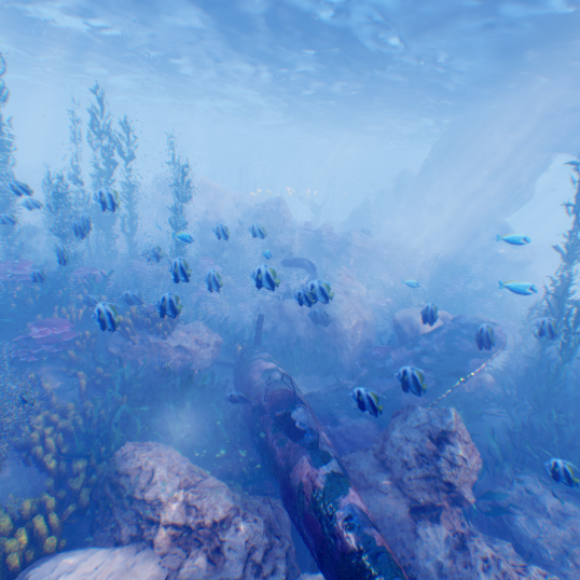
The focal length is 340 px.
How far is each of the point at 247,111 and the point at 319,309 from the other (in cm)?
3436

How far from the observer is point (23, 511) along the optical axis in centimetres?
531

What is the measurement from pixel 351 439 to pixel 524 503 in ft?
12.1

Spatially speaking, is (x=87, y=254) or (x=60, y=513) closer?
(x=60, y=513)

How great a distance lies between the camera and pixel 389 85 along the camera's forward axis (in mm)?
22785

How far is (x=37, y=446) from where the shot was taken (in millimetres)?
6471

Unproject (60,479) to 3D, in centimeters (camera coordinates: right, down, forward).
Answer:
(-418, 345, 642)

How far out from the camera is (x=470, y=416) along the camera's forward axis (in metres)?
9.26

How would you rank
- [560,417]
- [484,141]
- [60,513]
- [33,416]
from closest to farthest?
[60,513], [33,416], [560,417], [484,141]

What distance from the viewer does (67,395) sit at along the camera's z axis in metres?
8.66

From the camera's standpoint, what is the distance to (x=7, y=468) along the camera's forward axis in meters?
6.59

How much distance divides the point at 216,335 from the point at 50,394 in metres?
4.45

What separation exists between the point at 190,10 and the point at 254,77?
31.8ft

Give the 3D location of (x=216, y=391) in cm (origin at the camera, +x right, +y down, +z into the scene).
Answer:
(-184, 254, 871)

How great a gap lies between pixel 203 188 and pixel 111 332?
21152 mm

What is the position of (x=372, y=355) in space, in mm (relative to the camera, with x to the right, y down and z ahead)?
(2805, 2193, 11706)

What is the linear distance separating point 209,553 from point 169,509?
801 mm

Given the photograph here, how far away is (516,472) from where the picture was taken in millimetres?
7590

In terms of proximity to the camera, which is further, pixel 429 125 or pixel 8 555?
pixel 429 125

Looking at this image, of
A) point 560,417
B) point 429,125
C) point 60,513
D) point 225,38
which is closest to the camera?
point 60,513

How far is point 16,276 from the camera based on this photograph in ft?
38.2

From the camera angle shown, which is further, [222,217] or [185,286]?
[222,217]

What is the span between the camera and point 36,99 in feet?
160
